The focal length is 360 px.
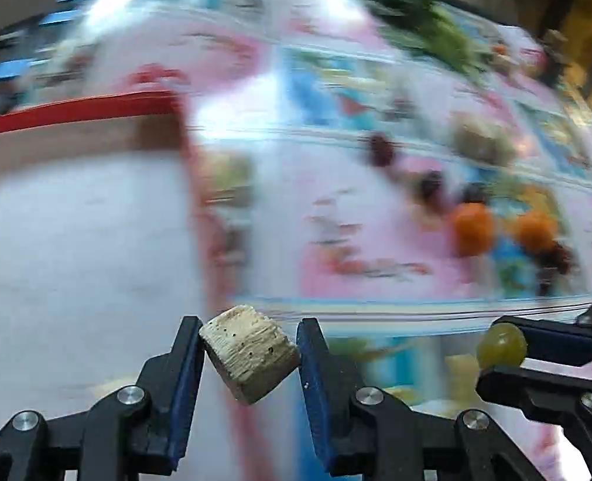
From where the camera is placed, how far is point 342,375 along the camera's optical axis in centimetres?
8.8

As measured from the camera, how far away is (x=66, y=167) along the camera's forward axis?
0.701 ft

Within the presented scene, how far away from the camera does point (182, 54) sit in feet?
0.937

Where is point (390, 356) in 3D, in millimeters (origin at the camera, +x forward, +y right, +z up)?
(195, 55, -66)

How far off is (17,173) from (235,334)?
8.72 inches

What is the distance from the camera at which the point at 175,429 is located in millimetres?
71

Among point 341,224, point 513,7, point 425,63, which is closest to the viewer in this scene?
point 341,224

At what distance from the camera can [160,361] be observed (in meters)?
0.090

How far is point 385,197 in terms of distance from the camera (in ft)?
0.837

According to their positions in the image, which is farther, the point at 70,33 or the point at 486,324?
the point at 70,33

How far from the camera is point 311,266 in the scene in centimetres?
21.7

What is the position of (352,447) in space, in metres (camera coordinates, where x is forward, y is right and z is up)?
(0.066, 0.013, -0.043)

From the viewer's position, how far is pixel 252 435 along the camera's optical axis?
0.161 metres

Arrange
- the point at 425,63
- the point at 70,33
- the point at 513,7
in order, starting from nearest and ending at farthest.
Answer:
the point at 70,33 < the point at 425,63 < the point at 513,7

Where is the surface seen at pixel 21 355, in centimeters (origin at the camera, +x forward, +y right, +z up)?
(14.8, -14.7, -6.5)

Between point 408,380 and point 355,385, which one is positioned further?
point 408,380

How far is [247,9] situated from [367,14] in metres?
0.189

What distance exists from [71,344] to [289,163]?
0.613 feet

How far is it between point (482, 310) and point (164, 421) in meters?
0.217

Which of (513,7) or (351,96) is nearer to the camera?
(351,96)

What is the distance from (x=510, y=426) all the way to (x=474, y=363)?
53 mm

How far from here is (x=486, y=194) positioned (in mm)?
280

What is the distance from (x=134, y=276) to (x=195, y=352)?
108 millimetres
